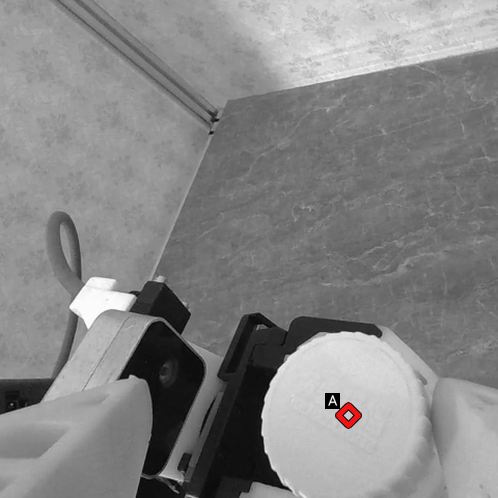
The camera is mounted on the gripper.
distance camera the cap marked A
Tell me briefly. That's 8.9 centimetres.
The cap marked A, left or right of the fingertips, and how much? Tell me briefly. It comes to 1.2 centimetres right.
